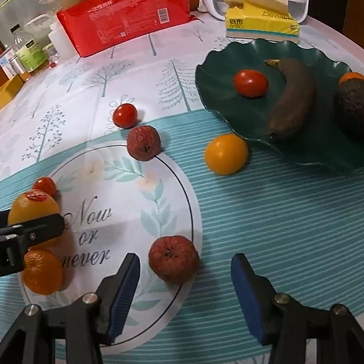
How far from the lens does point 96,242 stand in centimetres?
15.7

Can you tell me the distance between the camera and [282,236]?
0.439 ft

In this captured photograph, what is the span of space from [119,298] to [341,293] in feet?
0.485

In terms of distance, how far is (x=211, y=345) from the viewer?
10.4cm

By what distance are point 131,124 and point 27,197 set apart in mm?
127

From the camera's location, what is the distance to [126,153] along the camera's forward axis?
199mm

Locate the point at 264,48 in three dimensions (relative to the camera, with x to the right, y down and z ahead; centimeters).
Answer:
(11.6, -19.6, 24.0)

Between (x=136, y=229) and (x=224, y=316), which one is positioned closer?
(x=224, y=316)

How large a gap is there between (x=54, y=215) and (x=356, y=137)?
280 mm

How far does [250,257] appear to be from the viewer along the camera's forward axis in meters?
0.131

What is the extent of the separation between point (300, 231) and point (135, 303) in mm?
132

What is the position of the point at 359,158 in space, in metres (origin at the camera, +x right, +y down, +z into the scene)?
(0.152, -0.025, 0.132)

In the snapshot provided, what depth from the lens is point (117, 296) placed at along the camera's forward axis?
2.96 inches

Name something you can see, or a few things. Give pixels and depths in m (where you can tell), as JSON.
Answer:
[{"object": "dark red bumpy fruit", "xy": [173, 259], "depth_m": 0.116}, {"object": "blackened banana", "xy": [292, 100], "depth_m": 0.152}, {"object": "avocado", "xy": [360, 108]}, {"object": "small yellow-orange fruit", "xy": [226, 154], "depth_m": 0.147}, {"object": "tomato", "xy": [251, 83], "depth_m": 0.187}]

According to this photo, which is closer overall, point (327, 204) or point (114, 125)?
point (327, 204)

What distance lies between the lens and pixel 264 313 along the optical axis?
0.061 m

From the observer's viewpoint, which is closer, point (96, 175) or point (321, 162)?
point (321, 162)

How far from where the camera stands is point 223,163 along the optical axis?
0.488 ft
